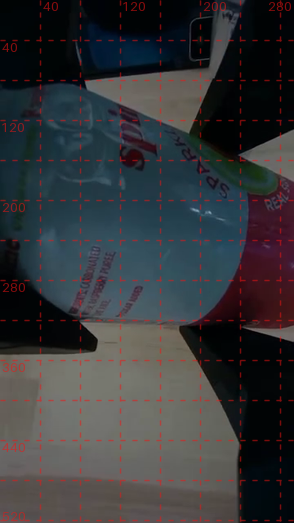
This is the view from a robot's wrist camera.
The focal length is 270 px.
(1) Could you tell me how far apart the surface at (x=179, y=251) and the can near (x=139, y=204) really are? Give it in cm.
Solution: Approx. 1.5 centimeters.
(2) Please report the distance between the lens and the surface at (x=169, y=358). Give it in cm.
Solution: Approx. 21.4 centimeters.
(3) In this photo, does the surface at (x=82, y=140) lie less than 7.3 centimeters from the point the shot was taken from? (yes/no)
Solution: Yes.
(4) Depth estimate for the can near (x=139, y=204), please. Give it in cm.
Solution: Approx. 5.8 centimeters.
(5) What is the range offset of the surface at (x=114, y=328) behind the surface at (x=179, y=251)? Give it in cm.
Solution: Approx. 16.6 centimeters.
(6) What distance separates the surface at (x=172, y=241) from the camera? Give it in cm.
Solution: Approx. 6.2 centimeters.
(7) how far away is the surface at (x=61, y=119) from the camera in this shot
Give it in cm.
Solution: Approx. 5.3 centimeters.
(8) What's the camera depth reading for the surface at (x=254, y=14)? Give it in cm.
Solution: Approx. 5.1 centimeters.
